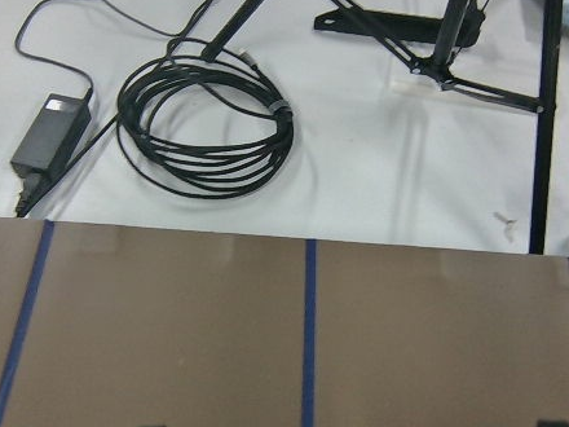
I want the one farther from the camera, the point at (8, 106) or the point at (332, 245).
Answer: The point at (8, 106)
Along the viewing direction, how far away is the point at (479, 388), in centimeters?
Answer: About 48.1 cm
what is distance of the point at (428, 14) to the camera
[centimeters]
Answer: About 84.5 cm
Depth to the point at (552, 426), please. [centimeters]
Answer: About 13.6 cm
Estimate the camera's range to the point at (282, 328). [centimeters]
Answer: About 50.5 cm
